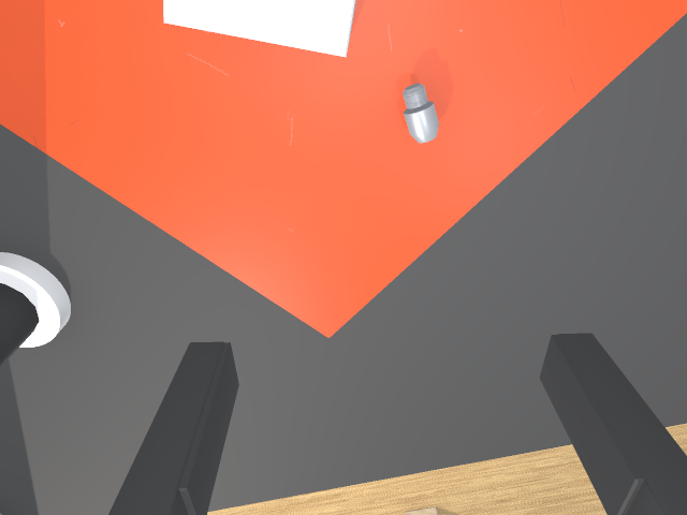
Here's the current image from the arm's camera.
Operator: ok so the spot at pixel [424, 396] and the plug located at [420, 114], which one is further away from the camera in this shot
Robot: spot at pixel [424, 396]
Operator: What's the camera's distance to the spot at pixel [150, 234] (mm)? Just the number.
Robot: 366
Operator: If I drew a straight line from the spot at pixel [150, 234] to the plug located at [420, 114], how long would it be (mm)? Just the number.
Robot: 228
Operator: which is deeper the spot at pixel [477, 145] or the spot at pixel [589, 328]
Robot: spot at pixel [589, 328]
